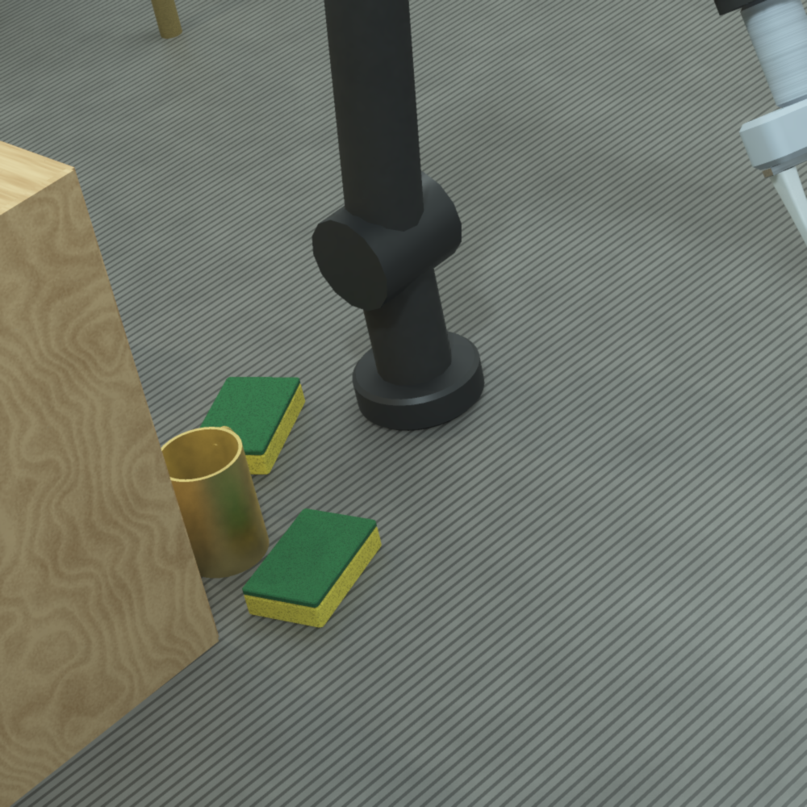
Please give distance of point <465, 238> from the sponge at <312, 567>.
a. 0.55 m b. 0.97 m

a

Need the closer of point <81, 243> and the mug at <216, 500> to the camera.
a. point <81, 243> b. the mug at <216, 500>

a

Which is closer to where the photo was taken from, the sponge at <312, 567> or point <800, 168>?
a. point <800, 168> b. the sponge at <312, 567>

b

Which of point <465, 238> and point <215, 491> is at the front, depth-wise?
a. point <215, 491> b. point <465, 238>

a

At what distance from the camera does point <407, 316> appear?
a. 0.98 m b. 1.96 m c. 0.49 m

b

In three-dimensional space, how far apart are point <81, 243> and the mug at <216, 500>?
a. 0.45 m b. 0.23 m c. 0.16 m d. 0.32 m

d

